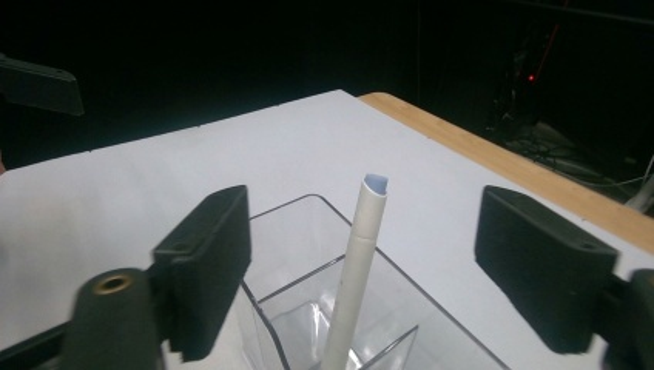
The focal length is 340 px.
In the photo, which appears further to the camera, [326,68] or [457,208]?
[326,68]

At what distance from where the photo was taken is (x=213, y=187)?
0.360m

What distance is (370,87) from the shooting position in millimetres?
1331

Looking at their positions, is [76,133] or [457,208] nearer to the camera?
[457,208]

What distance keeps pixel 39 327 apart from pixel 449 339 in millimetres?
263

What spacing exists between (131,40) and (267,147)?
0.463 metres

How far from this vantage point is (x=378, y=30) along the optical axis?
1.227 m

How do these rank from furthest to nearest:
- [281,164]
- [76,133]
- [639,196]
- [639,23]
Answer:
[639,196] > [639,23] > [76,133] > [281,164]

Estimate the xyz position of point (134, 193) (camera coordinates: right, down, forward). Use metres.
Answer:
(-0.199, 0.009, 0.346)

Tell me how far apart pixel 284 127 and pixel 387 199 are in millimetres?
203

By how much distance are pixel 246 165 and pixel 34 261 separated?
0.208 m

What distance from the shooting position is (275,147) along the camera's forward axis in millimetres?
434

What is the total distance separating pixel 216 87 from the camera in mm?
838

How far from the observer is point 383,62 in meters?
1.323

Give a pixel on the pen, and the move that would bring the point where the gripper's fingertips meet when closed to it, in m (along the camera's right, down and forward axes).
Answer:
(360, 247), offset (0.007, 0.023, 0.044)

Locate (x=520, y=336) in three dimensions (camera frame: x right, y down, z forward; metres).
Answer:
(0.137, 0.108, 0.236)

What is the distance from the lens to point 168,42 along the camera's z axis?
2.351 feet

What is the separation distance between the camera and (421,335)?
0.480ft

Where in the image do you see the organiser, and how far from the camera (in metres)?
(289,307), 0.157 metres
